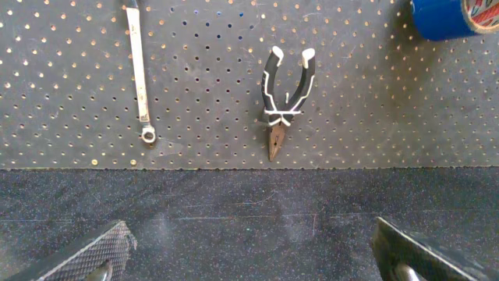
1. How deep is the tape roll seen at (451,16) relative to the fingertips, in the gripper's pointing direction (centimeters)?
24.0 cm
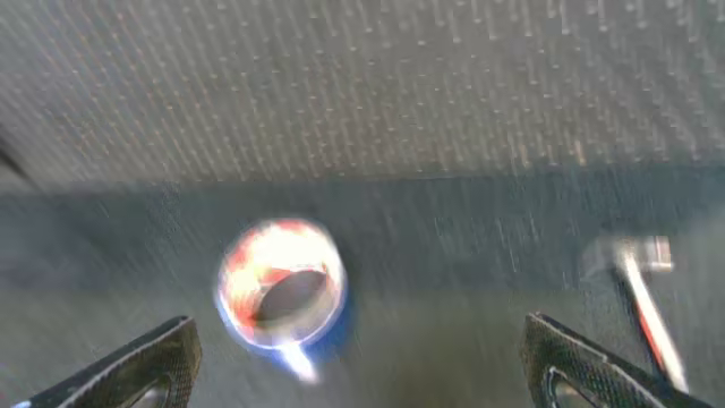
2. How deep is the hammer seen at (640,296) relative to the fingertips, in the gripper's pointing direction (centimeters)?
13.2 cm
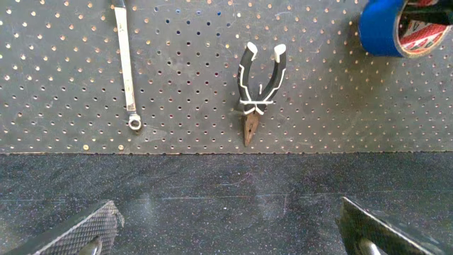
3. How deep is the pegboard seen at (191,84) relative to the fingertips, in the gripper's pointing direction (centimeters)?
24.6 cm
